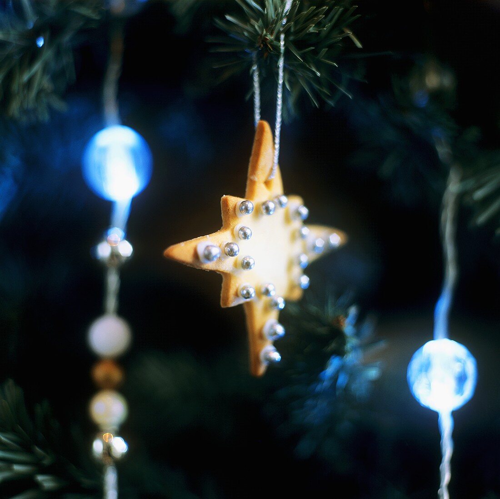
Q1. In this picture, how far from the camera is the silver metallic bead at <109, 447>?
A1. 8 inches.

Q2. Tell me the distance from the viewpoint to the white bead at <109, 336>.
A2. 9 inches.

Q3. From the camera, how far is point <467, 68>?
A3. 8 inches.

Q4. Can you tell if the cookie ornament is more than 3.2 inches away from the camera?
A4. Yes.

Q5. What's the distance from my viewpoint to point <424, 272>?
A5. 10 inches.

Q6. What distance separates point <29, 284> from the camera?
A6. 10 inches.

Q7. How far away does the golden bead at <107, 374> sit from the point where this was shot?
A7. 10 inches.

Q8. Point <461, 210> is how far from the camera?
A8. 10 inches.

